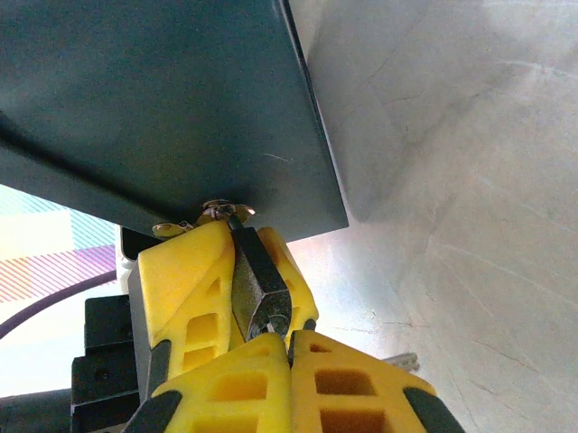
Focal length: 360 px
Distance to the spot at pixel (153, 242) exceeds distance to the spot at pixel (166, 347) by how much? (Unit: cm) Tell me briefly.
Something like 7.9 cm.
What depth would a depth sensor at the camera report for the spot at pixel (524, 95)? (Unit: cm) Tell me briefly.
Roughly 9.6 cm from the viewpoint.
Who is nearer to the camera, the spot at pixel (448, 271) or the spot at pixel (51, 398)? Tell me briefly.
The spot at pixel (448, 271), by the look of it.
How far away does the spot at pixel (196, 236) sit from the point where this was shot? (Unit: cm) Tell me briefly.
That's 11.8 cm.
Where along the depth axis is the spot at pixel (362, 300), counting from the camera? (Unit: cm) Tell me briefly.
Approximately 21.0 cm.
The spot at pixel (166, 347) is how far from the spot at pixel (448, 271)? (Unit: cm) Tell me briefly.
Looks like 10.4 cm.
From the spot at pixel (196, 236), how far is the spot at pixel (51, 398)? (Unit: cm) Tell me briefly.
The distance is about 14.7 cm.
